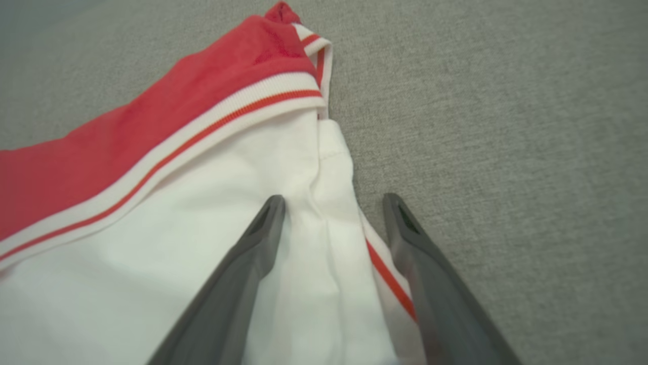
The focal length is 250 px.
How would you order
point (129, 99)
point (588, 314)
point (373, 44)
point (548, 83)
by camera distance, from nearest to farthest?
point (588, 314)
point (548, 83)
point (373, 44)
point (129, 99)

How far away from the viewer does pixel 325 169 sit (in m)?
0.10

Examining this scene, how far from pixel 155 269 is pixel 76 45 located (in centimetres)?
24.3

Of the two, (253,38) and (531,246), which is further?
(253,38)

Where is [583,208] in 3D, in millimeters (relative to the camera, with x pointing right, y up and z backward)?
(91, -9, -83)

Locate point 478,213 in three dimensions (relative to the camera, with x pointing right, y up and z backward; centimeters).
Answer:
(5.6, -1.1, -8.8)

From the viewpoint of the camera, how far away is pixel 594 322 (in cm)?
7.2

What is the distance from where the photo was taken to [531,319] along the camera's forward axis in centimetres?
7.5

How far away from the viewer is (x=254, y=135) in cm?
10.3

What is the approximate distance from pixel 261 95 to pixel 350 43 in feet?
0.21

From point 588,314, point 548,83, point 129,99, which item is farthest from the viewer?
point 129,99

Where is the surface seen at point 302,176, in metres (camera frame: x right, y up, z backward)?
(-0.008, 0.002, -0.100)

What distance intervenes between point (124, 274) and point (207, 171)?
5.7 cm

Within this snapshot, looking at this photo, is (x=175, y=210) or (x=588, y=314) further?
(x=175, y=210)

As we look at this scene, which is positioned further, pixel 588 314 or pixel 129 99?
pixel 129 99

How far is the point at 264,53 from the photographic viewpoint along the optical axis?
0.11m

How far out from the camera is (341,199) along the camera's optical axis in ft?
0.31

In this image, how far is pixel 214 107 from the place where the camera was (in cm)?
10.2

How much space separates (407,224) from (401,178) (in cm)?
2.0

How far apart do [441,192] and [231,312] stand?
8.0 centimetres

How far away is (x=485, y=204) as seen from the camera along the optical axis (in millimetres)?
89

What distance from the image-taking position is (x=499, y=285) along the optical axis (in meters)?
0.08

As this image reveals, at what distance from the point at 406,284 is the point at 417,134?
59 mm
